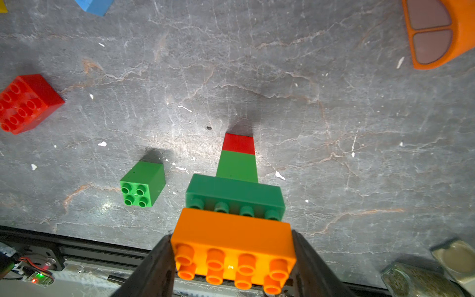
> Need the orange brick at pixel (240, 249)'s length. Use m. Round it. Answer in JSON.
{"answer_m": 0.06}
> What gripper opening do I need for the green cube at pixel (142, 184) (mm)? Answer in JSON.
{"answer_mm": 48}
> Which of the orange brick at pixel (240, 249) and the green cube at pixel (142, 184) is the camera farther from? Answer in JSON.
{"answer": "green cube"}
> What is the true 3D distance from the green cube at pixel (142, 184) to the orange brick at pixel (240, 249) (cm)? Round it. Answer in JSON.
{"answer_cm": 14}
